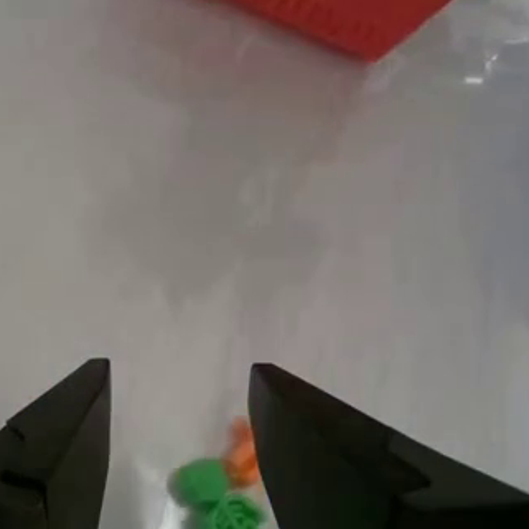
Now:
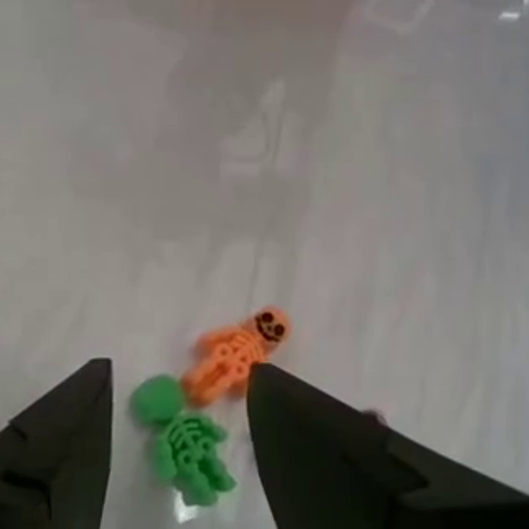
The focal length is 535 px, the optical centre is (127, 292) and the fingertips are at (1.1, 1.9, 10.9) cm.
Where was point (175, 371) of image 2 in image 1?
[214, 450]
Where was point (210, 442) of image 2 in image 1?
[252, 524]
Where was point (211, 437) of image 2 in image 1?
[253, 519]
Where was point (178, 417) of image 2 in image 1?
[224, 500]
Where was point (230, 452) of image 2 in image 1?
out of view
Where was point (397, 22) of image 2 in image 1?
[391, 97]
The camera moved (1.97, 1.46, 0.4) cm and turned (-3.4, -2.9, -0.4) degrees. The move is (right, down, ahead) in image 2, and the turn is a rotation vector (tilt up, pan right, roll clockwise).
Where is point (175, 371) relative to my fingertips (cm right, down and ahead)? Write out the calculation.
Match in image 1: (214, 450)
Lens distortion: small
With the camera's turn undone = (214, 450) rotated by (3.4, 2.9, 0.4) degrees = (239, 418)
Parallax in x = 239 - 175 = 64 px
Pixels from centre = 239 - 127 = 112 px
Depth = (focal length * move right - pixels from centre * move ahead) / parallax = (535 * 1.97 - 112 * 0.4) / 64 = (1053.95 - 44.8) / 64 = 1009.15 / 64 = 15.8 cm
Right of the camera = (x - centre x) * depth / focal length = (175 - 127) * 15.8 / 535 = 1.4 cm
Down from the camera = (y - centre y) * depth / focal length = (371 - 292) * 15.8 / 535 = 2.3 cm
Offset = (right, down, depth) - fingertips = (1.4, 2.3, 15.8) - (1.1, 1.9, 10.9) = (0.3, 0.4, 4.9) cm
If I closed now, would that point be between the fingertips? no
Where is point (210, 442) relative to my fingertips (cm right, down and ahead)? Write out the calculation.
Match in image 1: (252, 524)
Lens distortion: small
With the camera's turn undone = (252, 524) rotated by (3.4, 2.9, 0.4) degrees = (276, 491)
Parallax in x = 276 - 210 = 66 px
Pixels from centre = 276 - 127 = 149 px
Depth = (focal length * move right - pixels from centre * move ahead) / parallax = (535 * 1.97 - 149 * 0.4) / 66 = (1053.95 - 59.6) / 66 = 994.35 / 66 = 15.1 cm
Right of the camera = (x - centre x) * depth / focal length = (210 - 127) * 15.1 / 535 = 2.3 cm
Down from the camera = (y - centre y) * depth / focal length = (442 - 292) * 15.1 / 535 = 4.2 cm
Offset = (right, down, depth) - fingertips = (2.3, 4.2, 15.1) - (1.1, 1.9, 10.9) = (1.2, 2.3, 4.2) cm
If I closed now, would that point be between the fingertips? no
